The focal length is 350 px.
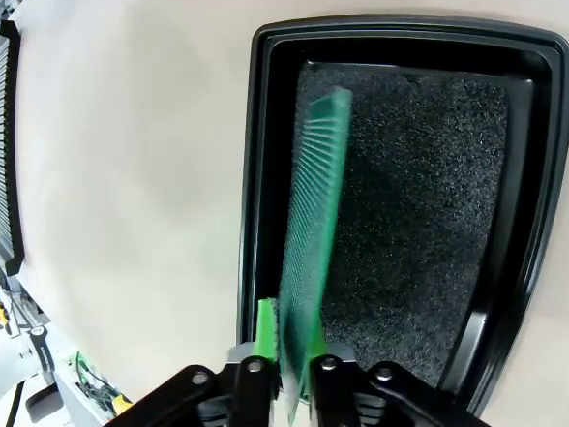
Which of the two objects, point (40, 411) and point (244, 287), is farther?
point (40, 411)

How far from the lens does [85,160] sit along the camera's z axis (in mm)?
321

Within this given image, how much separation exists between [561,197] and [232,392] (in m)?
0.150

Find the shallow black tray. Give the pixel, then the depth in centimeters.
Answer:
(257, 160), 17.0 centimeters

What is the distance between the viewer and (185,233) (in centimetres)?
24.9

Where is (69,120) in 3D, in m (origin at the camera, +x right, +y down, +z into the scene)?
(-0.244, -0.108, 0.334)

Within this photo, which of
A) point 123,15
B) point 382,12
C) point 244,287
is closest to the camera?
point 382,12

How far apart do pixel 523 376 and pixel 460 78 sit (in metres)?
0.147

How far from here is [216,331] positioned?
25.0 centimetres

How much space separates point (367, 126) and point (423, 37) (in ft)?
0.166

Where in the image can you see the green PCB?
[312, 237]

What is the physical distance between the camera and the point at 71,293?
16.28 inches

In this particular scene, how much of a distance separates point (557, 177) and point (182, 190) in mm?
224

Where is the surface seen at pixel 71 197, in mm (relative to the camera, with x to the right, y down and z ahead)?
(-250, -21, 356)

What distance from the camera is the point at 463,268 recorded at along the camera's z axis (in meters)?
0.141

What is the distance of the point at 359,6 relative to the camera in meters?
0.152

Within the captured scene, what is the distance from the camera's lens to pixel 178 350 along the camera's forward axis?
0.285m

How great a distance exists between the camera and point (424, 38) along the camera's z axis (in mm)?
118

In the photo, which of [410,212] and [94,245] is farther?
[94,245]
